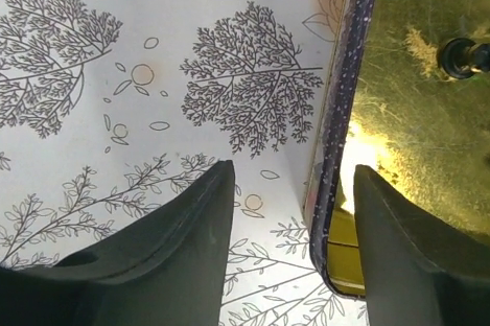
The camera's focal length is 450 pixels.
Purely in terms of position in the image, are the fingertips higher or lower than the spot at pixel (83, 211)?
Higher.
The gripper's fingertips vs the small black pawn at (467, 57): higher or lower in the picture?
Lower.
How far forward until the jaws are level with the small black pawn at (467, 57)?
About 0.053 m.
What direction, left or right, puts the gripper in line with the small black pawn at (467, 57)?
Right.
